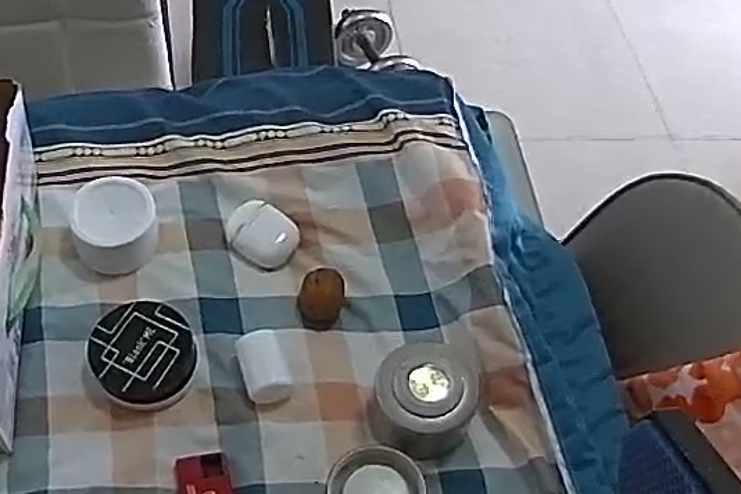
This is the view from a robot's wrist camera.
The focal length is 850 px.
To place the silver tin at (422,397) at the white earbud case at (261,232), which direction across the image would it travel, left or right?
Left

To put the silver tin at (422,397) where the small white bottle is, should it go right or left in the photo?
Left

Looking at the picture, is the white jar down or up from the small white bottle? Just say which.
Up

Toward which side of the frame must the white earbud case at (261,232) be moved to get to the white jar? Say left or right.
Left

